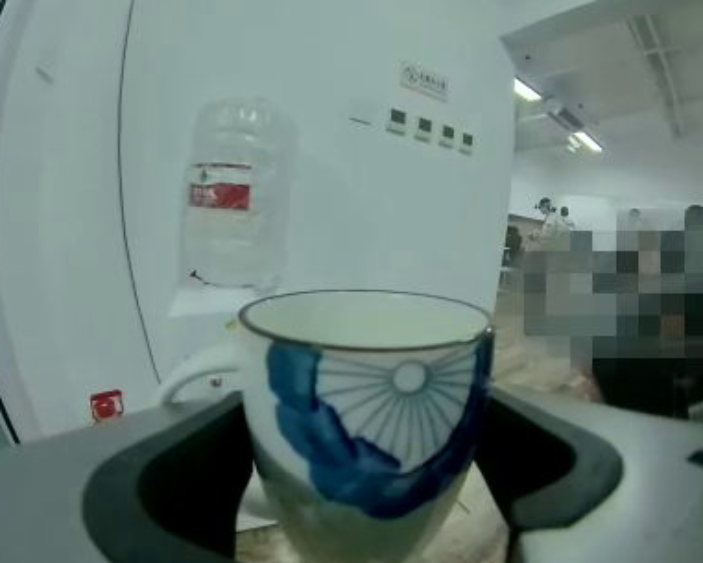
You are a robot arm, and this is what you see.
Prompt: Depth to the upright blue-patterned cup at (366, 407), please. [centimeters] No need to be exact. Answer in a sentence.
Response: In camera coordinates, the upright blue-patterned cup at (366, 407) has a depth of 7 centimeters.

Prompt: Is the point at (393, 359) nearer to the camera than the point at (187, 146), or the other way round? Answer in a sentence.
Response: Of the point at (187, 146) and the point at (393, 359), nearest the camera position is the point at (393, 359).

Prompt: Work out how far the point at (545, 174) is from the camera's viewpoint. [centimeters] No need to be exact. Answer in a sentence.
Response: The estimated depth of the point at (545, 174) from the camera is 467 centimeters.

